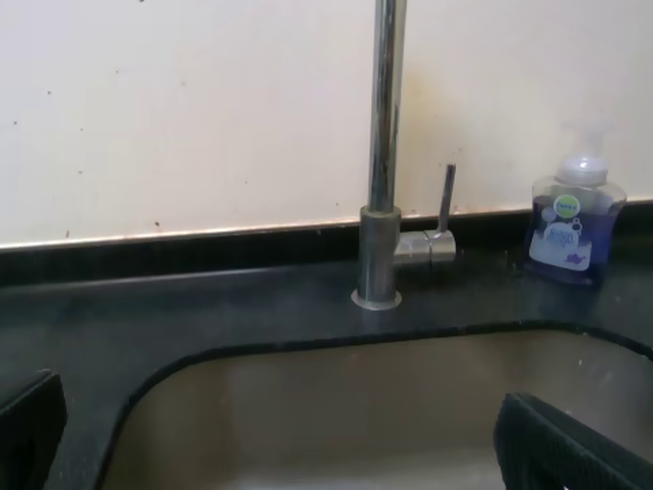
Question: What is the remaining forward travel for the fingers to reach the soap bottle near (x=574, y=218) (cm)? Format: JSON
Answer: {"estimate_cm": 28.4}

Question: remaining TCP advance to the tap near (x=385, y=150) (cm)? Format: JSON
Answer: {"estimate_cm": 27.7}

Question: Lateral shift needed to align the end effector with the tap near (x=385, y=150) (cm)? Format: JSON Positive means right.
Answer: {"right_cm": 6.5}

